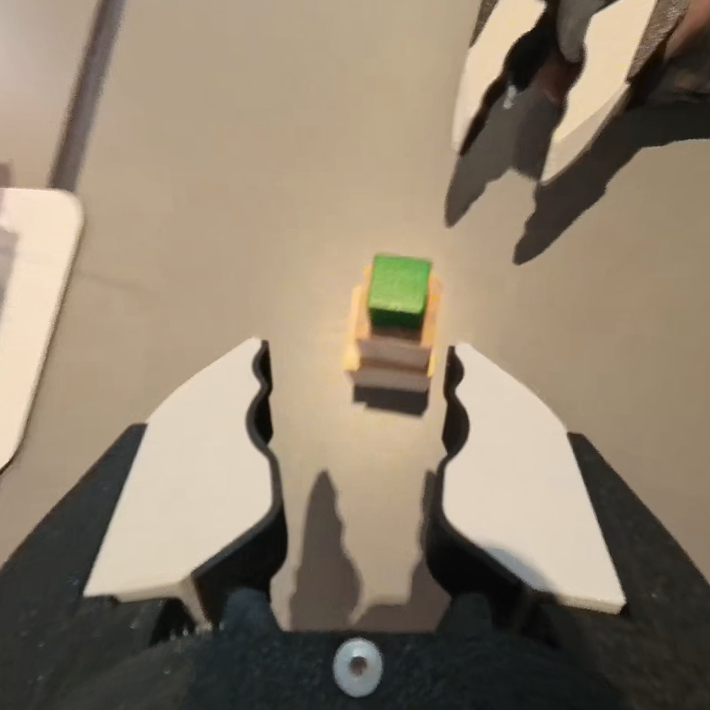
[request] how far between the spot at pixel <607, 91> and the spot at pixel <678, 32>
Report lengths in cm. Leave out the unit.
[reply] 7.0
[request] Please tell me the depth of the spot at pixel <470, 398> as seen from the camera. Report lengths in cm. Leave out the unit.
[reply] 10.0
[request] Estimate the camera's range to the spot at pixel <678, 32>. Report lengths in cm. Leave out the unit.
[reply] 24.4
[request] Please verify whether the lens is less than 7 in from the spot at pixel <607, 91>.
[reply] no
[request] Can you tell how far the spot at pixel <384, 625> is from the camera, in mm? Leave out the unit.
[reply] 247
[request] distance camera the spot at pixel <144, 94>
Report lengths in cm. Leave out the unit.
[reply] 37.2
